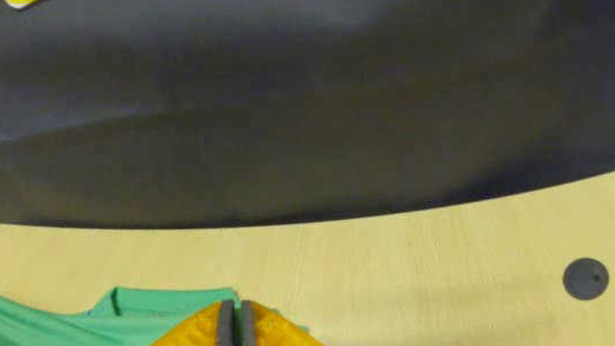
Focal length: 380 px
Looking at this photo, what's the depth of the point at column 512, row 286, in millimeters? 300 millimeters
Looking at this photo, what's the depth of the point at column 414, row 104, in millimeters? 319 millimeters
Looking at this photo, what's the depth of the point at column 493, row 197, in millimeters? 405 millimeters
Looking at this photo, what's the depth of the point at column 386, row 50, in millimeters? 286 millimeters
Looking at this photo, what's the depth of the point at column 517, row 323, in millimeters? 266 millimeters
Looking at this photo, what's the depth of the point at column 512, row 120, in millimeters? 325 millimeters
